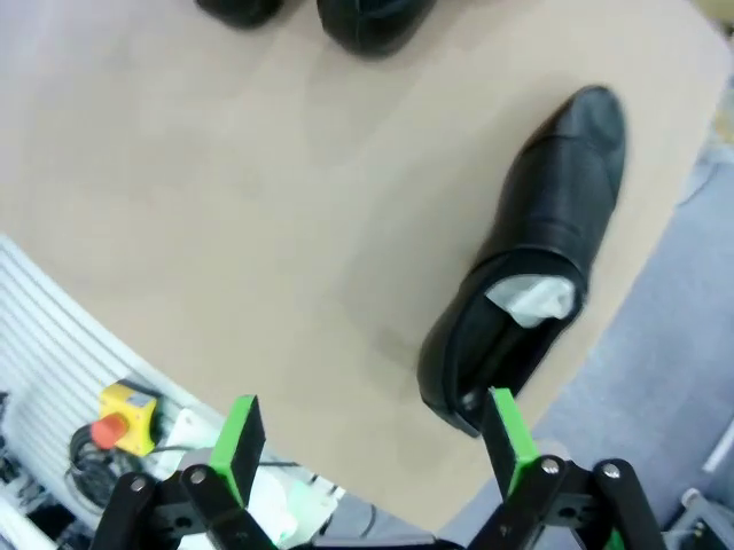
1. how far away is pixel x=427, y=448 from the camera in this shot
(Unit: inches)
Approx. 13.6 in
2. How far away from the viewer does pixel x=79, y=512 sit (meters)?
Approx. 0.567 m
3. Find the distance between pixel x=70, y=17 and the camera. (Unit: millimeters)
Approx. 303 mm
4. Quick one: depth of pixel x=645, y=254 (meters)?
Approx. 0.302 m
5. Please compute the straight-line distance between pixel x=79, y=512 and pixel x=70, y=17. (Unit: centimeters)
Approx. 80.5 cm
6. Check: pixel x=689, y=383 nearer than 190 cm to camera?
Yes
